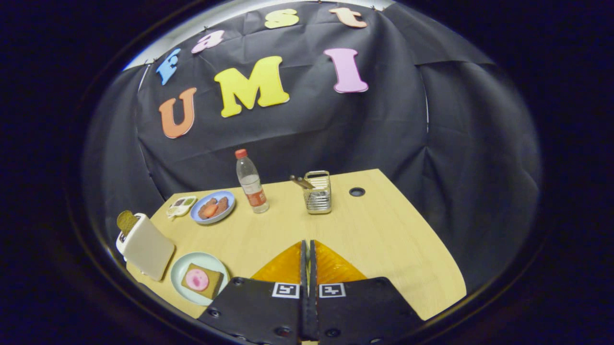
- What's the depth to the desk at 384,230? Report lengths in inches.
- roughly 13.1 in
- the depth at point 361,95? Report lengths in inches.
- roughly 23.9 in
- At what distance from the camera does point 383,124 appear? Report lengths in inches.
- roughly 26.3 in
- Give me the depth of point 396,147. Report lengths in inches.
- roughly 27.6 in
- How far off is point 252,143 from whoever took this picture? Report lengths in inches.
- roughly 27.1 in
- Of point 302,194 and point 431,205, which one is farther from the camera?
- point 431,205
- Please estimate how far point 252,143 lies from the desk at 384,230. Report lengths in inches.
- roughly 26.6 in
- What's the distance from my viewpoint to point 320,213? Report lengths in inches.
- roughly 17.5 in
